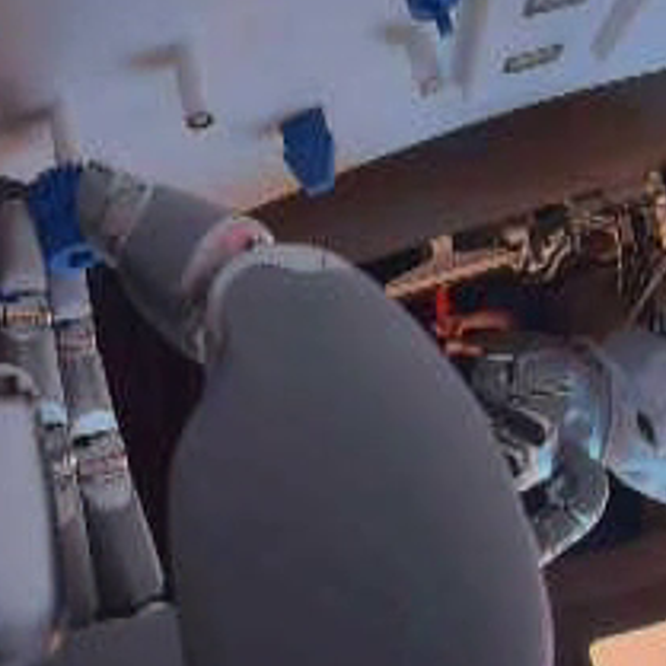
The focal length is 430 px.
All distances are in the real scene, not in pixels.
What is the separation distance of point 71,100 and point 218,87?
49 mm

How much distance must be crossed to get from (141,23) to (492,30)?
11.2cm

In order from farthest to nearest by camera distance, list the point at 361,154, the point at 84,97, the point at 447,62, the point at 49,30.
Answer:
1. the point at 361,154
2. the point at 447,62
3. the point at 84,97
4. the point at 49,30

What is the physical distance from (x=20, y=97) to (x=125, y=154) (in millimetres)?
57

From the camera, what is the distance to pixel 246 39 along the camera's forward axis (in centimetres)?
11.5

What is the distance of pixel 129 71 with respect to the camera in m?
0.106

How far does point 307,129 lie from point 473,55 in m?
0.068

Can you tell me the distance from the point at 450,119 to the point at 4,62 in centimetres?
20.4

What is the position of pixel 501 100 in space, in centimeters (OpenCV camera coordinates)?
(8.9, -8.9, 20.4)

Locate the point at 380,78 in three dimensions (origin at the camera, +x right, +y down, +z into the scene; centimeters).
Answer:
(2.3, -7.8, 16.3)

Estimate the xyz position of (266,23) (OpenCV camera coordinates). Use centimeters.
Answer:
(-1.4, -7.0, 11.2)

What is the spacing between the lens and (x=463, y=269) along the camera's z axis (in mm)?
1585

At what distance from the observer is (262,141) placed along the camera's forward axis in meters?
0.183

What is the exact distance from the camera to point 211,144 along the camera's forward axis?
0.551 feet

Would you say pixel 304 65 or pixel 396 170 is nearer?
pixel 304 65

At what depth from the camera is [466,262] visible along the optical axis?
1587 mm

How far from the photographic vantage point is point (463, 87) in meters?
0.186

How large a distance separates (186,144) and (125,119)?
35 mm

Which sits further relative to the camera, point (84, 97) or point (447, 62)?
point (447, 62)

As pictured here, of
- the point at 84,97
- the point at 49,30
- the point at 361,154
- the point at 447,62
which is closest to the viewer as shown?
the point at 49,30

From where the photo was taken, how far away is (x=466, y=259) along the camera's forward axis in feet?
5.218

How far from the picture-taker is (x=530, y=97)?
21.1cm
